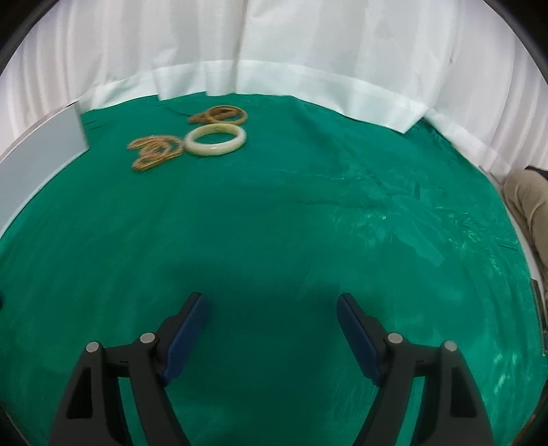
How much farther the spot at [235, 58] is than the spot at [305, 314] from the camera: twenty-two centimetres.
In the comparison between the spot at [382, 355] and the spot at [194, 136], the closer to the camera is the spot at [382, 355].
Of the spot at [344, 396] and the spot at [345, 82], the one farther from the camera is the spot at [345, 82].
